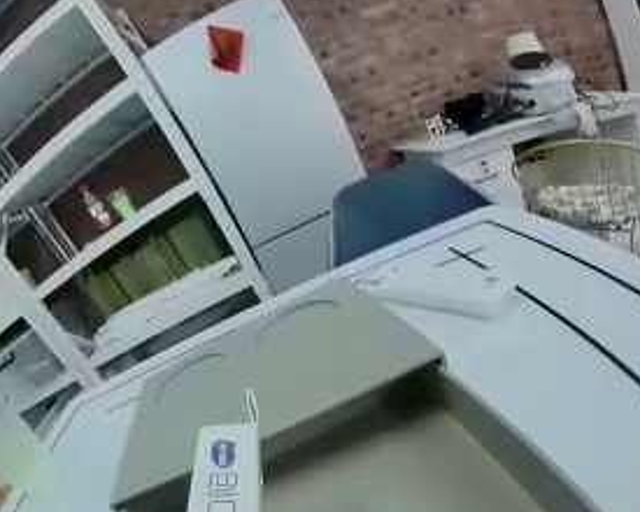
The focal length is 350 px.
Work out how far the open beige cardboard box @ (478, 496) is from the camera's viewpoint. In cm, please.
15.5 centimetres
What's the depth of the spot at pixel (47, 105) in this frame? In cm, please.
164.3 centimetres
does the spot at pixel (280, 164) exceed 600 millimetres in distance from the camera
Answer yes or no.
yes
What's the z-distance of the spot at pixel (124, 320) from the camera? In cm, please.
153.8 centimetres
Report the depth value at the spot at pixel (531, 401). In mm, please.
213 millimetres
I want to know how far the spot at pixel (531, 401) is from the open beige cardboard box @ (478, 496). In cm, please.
8.5 centimetres
